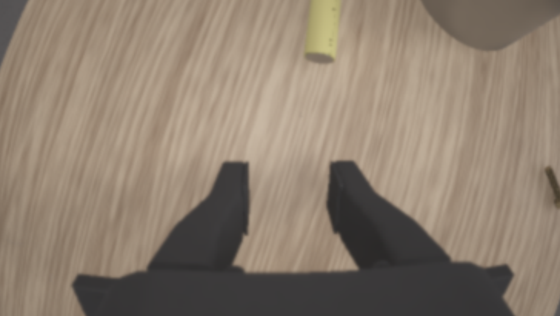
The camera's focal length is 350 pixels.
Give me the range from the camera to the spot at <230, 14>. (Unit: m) 0.160 m
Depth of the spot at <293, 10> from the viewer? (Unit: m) 0.161 m
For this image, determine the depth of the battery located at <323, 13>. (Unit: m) 0.146 m
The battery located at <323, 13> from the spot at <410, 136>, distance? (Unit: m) 0.069 m
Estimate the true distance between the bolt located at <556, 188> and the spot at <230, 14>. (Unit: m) 0.197 m
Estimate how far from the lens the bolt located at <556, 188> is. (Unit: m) 0.153 m
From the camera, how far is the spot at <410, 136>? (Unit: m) 0.158 m
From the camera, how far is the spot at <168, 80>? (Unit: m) 0.157 m
